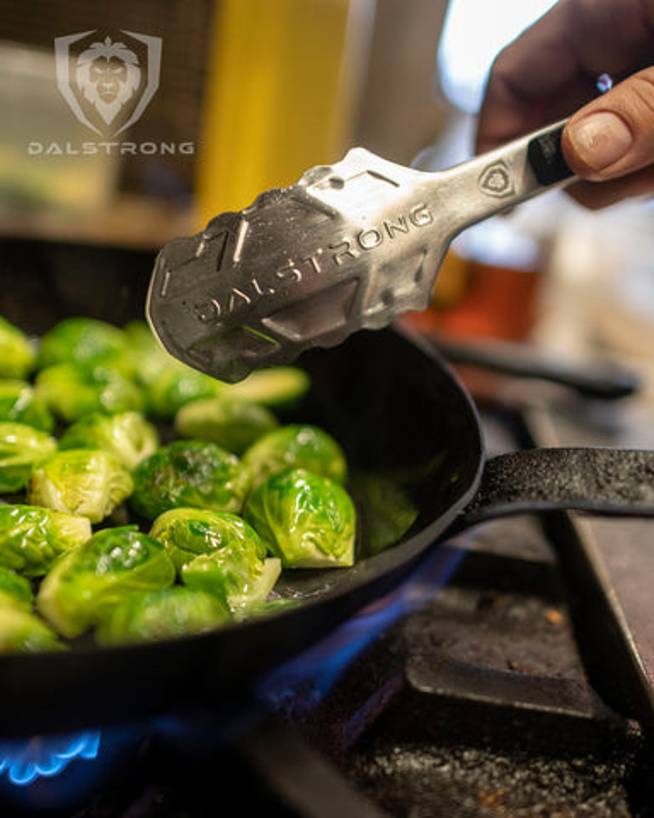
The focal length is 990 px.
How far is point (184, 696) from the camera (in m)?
0.203
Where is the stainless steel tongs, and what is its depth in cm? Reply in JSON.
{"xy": [331, 253], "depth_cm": 24.6}
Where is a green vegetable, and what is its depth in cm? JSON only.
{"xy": [101, 578], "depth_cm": 23.7}
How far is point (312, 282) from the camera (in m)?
0.248
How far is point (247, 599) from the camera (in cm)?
25.2
